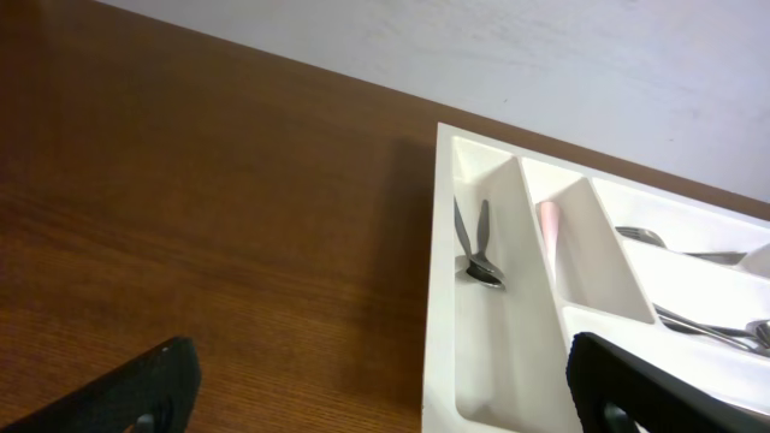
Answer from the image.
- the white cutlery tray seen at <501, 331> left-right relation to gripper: Right
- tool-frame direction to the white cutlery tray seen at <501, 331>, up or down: Down
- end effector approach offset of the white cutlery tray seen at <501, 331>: 162 mm
